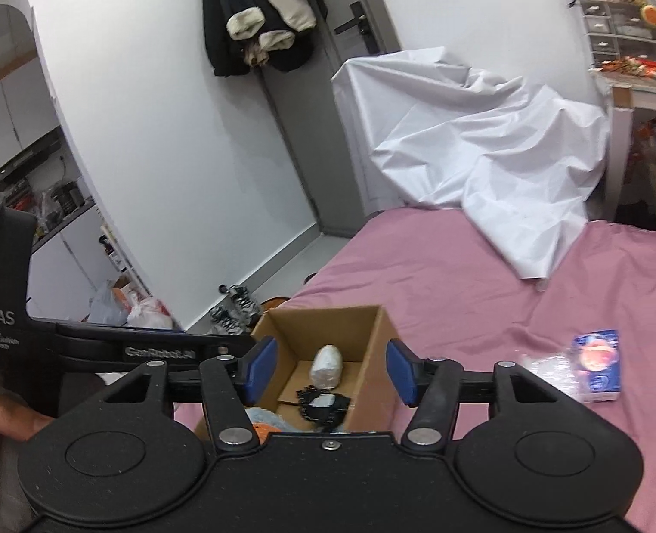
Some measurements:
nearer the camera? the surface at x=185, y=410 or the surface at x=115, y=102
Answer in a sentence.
It's the surface at x=185, y=410.

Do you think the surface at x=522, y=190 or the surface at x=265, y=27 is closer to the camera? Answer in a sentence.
I'd say the surface at x=522, y=190.

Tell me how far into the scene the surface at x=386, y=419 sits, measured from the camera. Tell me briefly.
Estimated at 28.0 centimetres.

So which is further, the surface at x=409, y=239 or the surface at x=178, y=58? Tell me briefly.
the surface at x=178, y=58

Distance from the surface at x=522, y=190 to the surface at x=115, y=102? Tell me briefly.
approx 140.8 centimetres

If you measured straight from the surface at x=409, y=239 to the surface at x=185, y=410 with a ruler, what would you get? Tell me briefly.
About 47.7 centimetres, straight-line.

